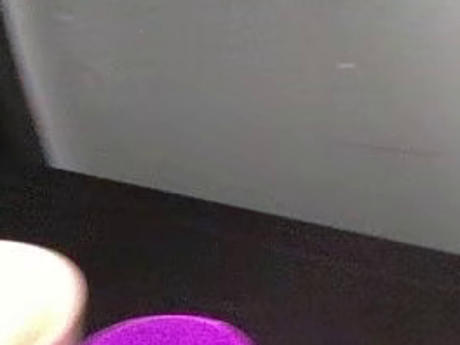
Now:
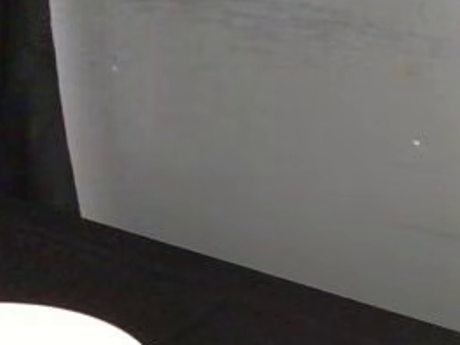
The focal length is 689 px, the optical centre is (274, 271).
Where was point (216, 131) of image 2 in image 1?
[167, 70]
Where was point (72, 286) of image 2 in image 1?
[34, 226]
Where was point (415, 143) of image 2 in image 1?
[347, 66]
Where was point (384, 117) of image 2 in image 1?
[316, 44]
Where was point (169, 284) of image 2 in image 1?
[118, 217]
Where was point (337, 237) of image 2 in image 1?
[287, 160]
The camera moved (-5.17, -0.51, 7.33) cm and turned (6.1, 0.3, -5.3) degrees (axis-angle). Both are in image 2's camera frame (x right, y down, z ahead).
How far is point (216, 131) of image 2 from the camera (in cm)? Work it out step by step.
Same point in image 1: (167, 70)
Lens distortion: small
Without the rotation = (167, 70) rotated by (-6.1, -0.3, 5.3) degrees = (181, 138)
Shift in x = 181 - 216 = -35 px
Pixels from centre = 181 - 274 = -93 px
Depth = (focal length * move right - pixels from centre * move ahead) / shift = (689 * (-5.17) - (-93) * 7.33) / (-35) = (-3562.13 - (-681.69)) / (-35) = -2880.44 / (-35) = 82.3 cm
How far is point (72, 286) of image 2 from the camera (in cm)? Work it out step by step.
Same point in image 1: (34, 226)
Lens distortion: small
Without the rotation = (34, 226) rotated by (-6.1, -0.3, 5.3) degrees = (32, 277)
Shift in x = 32 - 72 = -40 px
Pixels from centre = 32 - 274 = -242 px
Depth = (focal length * move right - pixels from centre * move ahead) / shift = (689 * (-5.17) - (-242) * 7.33) / (-40) = (-3562.13 - (-1773.86)) / (-40) = -1788.27 / (-40) = 44.7 cm
